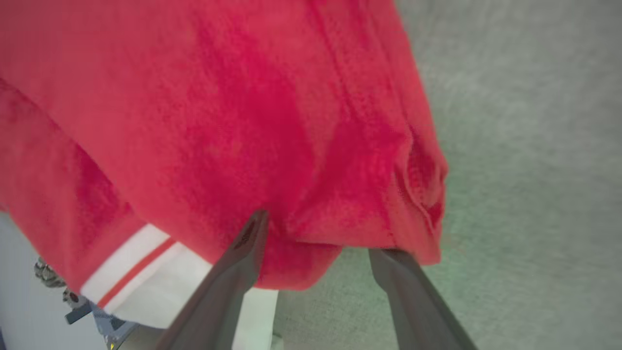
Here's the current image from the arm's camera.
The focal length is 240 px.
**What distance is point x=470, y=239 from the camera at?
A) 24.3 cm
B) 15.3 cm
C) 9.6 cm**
C)

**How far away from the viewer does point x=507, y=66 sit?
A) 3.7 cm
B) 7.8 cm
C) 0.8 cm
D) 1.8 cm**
B)

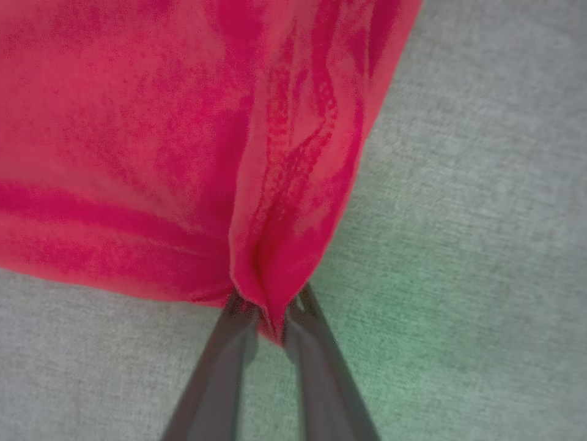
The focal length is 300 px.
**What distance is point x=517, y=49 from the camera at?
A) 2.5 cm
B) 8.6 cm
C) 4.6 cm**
B)

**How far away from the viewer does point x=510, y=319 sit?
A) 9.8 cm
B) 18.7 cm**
A)

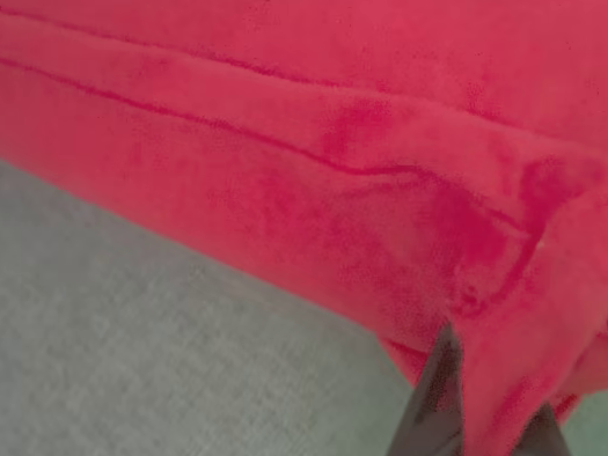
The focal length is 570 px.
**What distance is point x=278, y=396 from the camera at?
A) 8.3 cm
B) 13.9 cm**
B)

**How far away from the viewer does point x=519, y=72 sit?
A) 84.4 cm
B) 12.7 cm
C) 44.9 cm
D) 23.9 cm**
B)

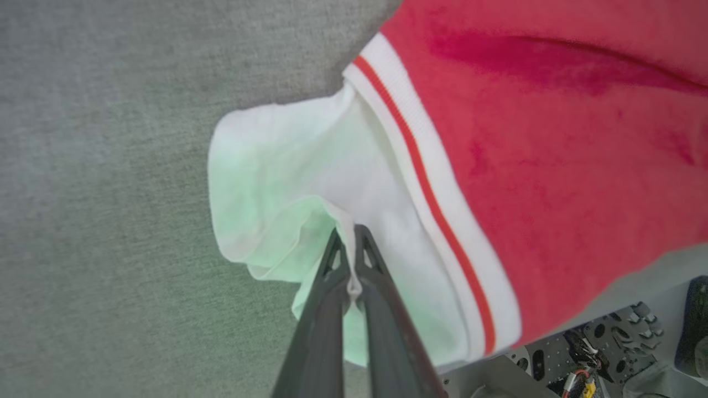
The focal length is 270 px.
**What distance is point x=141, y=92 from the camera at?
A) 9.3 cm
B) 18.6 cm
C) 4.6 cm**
A)

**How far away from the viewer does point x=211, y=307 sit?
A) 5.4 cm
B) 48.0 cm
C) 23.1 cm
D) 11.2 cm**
D)

